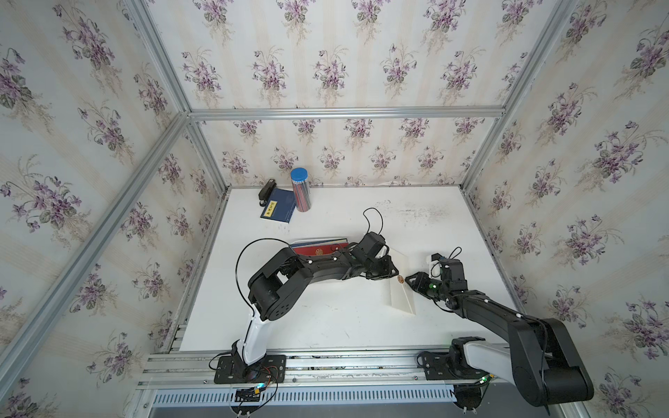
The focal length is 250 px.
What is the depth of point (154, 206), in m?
0.795
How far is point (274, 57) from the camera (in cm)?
85.0
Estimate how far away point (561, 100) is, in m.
0.766
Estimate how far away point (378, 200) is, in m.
1.182
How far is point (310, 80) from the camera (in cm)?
90.5
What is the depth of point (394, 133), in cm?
107.2
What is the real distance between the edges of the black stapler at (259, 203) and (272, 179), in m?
0.145
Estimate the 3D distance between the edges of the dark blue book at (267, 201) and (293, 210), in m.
0.131
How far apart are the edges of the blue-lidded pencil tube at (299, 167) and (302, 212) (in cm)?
20.8
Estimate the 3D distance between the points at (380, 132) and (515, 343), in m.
0.848
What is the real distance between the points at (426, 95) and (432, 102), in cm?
4.5
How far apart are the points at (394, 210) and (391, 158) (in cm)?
24.0
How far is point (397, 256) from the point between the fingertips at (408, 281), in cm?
10.3
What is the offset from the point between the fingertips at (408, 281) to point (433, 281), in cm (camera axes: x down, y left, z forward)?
-3.1, -4.5, -11.2
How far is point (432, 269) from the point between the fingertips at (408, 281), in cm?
13.2
